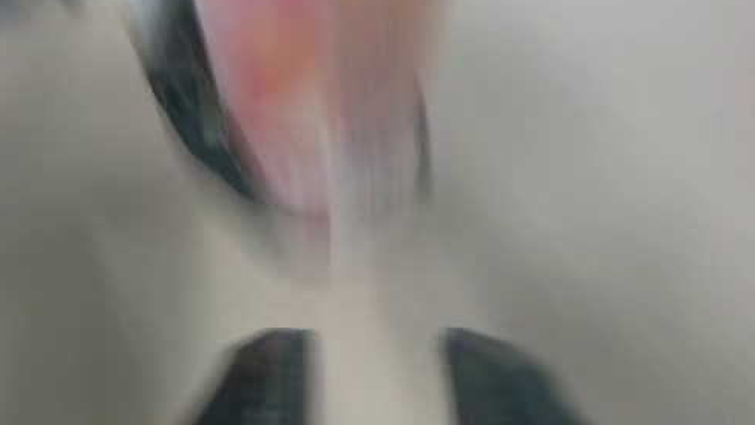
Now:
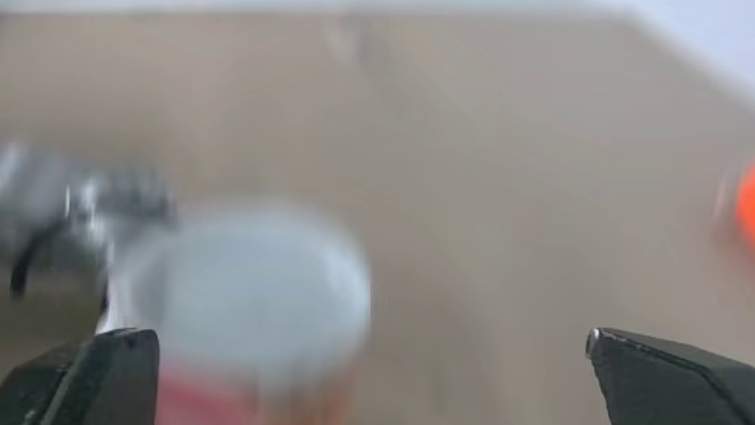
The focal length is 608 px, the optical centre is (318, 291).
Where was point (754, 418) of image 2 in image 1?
on the gripper
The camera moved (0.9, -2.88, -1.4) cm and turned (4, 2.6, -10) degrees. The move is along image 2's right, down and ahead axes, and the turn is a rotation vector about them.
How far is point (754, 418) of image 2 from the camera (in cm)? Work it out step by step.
Match in image 1: it moves with the camera, so can't triangulate
Estimated depth ~ 6.7 cm
